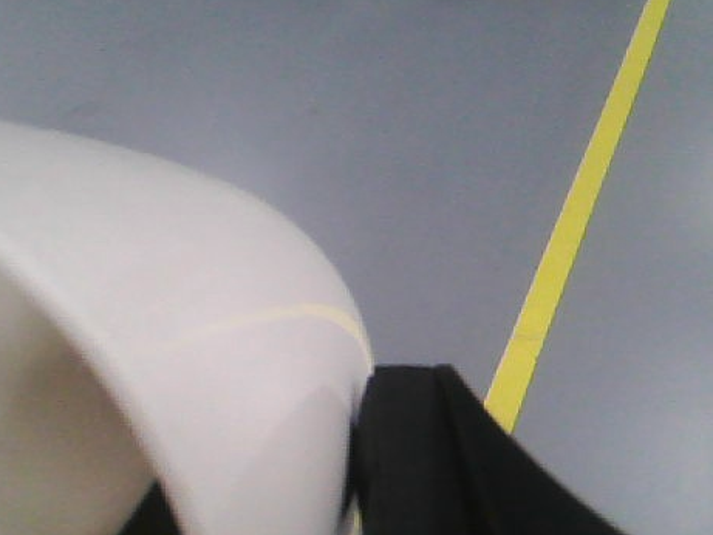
How far into the scene is the surface at (373, 85), counting from the camera?
1.72 m
What's the camera depth reading for the surface at (345, 498)?
0.11 m
For this image, determine the depth of the grey floor at (297, 56).
1.79 m
Give me the range from the camera to the surface at (124, 317).
0.09 m
For my depth test, please say which of the surface at (302, 152) and the white bin at (112, 333) is the farther object.
The surface at (302, 152)
Determine the distance from the surface at (409, 241) to the grey floor at (297, 56).
0.63 m
How far does the surface at (409, 241) lie from the point of view of this shot?
1.42 m
